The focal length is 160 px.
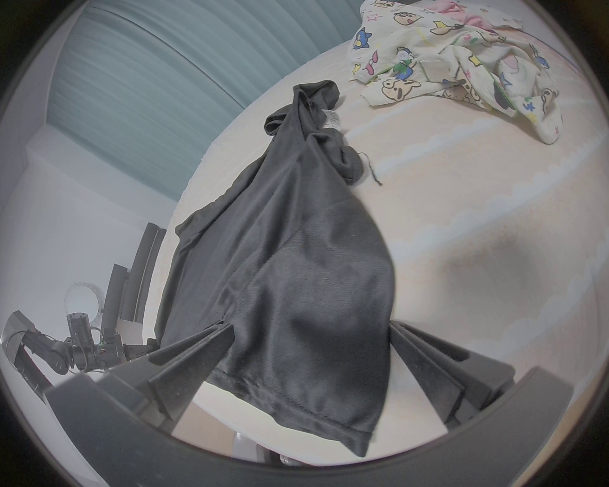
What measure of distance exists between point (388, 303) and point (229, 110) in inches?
69.39

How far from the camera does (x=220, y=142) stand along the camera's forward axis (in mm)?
763

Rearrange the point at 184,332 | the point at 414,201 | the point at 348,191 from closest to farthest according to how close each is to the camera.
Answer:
the point at 414,201 → the point at 348,191 → the point at 184,332

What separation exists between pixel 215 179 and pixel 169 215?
7.059 ft

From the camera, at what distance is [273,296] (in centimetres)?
13.3

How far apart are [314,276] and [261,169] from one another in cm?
20.4

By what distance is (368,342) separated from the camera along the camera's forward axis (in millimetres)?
83

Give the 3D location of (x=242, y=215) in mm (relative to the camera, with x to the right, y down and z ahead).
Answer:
(-91, -43, 233)

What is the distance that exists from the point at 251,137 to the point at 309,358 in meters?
0.51

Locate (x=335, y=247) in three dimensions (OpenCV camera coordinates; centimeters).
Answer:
(2.3, 0.2, 11.8)

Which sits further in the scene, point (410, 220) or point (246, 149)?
point (246, 149)

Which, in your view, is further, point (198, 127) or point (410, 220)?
point (198, 127)

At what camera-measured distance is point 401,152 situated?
124 mm

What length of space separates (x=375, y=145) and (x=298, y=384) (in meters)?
0.22

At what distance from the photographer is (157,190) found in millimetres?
1731

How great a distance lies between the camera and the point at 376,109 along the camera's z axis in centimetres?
16.2

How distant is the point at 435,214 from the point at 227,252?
0.763 ft

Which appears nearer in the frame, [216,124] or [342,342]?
[342,342]

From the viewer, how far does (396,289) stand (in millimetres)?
93

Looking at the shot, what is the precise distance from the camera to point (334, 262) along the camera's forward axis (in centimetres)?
11.5

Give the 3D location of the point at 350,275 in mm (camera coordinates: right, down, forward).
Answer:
(31, 21, 105)

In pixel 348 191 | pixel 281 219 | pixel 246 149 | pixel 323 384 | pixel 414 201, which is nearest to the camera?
pixel 323 384

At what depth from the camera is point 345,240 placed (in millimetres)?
117
